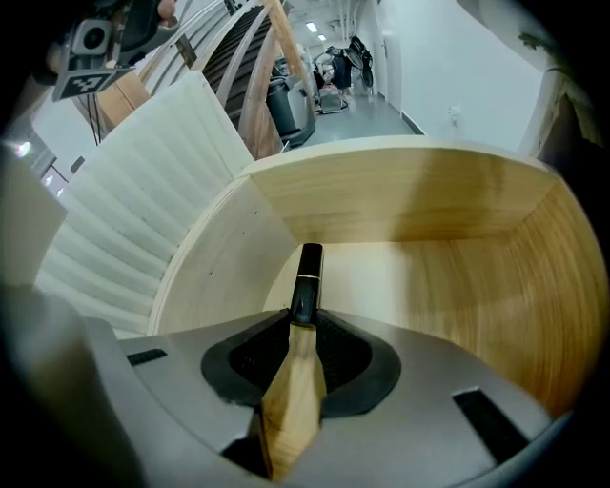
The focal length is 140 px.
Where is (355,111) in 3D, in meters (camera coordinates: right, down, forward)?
(0.795, -2.026, 1.705)

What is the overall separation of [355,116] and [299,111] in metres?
0.920

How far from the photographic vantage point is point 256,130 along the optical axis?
880 millimetres

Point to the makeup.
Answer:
[306, 278]

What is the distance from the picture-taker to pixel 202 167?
69mm

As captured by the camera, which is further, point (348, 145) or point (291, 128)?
point (291, 128)

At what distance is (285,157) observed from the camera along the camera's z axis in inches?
3.10

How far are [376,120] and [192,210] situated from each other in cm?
224.8

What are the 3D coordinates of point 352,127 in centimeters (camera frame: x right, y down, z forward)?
(57.7, -136.3, 140.2)

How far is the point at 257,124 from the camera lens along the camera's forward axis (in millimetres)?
876

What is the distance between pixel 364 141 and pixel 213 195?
9.3 cm

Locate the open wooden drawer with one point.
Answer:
(457, 210)

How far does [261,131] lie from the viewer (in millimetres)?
934

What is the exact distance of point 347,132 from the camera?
1.344 m

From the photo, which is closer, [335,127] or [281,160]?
[281,160]

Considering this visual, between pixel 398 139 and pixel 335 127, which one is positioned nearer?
pixel 398 139

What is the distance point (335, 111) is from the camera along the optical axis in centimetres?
177.2

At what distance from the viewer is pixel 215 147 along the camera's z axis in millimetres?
70

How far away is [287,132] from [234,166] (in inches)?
64.05
